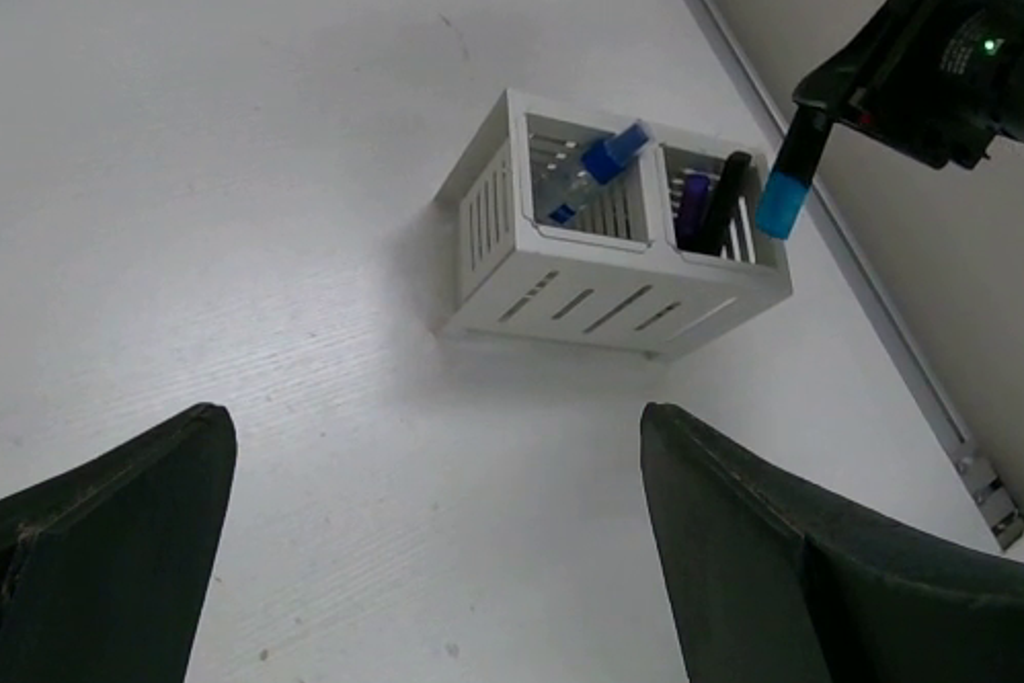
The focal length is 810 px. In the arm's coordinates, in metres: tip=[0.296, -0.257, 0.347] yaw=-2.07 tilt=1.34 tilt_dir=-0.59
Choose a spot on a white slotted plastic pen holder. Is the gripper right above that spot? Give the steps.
White slotted plastic pen holder: at (608, 279)
Going straight down, the gripper lands at: (232, 602)
Error right in the picture ≈ 0.180 m
Error up in the picture ≈ 0.172 m
Picture right, in the arm's axes = (cos(yaw), sin(yaw)) = (cos(-2.07), sin(-2.07)) = (-0.479, -0.878)
Picture up, in the arm's axes = (-sin(yaw), cos(yaw)) = (0.878, -0.479)
Move = error right × picture right + error up × picture up = 0.180 × (-0.479, -0.878) + 0.172 × (0.878, -0.479) = (0.065, -0.240) m
New position = tip + move = (0.296, -0.257) + (0.065, -0.240) = (0.361, -0.497) m
Length of the move = √(0.065² + (-0.240)²) = 0.249 m
Lined up (within 0.02 m)? 0.249 ≥ 0.02, so no
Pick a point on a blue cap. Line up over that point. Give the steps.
Blue cap: at (784, 191)
Going straight down, the gripper lands at: (232, 602)
Error right in the picture ≈ 0.267 m
Error up in the picture ≈ 0.217 m
Picture right, in the arm's axes = (cos(yaw), sin(yaw)) = (cos(-2.07), sin(-2.07)) = (-0.479, -0.878)
Picture up, in the arm's axes = (-sin(yaw), cos(yaw)) = (0.878, -0.479)
Move = error right × picture right + error up × picture up = 0.267 × (-0.479, -0.878) + 0.217 × (0.878, -0.479) = (0.063, -0.338) m
New position = tip + move = (0.296, -0.257) + (0.063, -0.338) = (0.359, -0.595) m
Length of the move = √(0.063² + (-0.338)²) = 0.344 m
Lined up already (within 0.02 m)? 0.344 ≥ 0.02, so no
